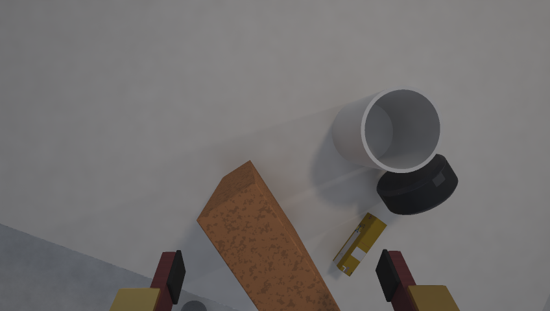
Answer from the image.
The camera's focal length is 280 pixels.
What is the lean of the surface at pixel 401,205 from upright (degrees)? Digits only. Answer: 31
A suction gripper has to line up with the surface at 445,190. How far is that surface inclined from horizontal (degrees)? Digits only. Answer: 9
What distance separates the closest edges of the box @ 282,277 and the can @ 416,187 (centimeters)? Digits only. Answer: 11
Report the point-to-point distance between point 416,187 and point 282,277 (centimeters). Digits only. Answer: 20
